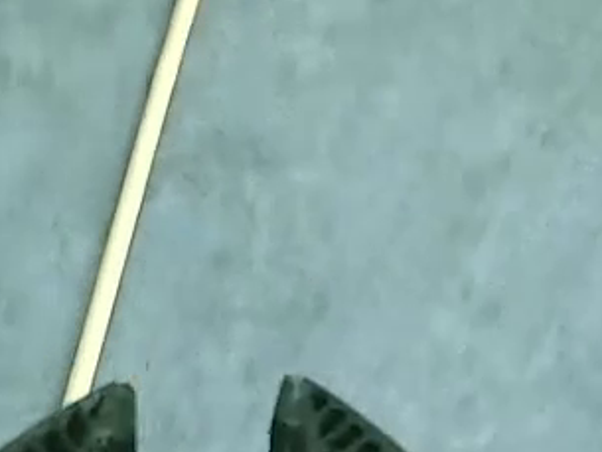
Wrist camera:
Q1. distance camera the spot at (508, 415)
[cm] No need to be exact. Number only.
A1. 25

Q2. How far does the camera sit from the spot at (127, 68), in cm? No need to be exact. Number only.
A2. 24

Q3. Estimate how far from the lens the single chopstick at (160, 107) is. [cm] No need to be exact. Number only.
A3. 24

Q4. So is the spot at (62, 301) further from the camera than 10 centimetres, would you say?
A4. Yes

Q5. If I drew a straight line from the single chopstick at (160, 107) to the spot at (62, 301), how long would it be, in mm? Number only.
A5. 59

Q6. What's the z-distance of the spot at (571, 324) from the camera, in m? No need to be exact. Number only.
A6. 0.26

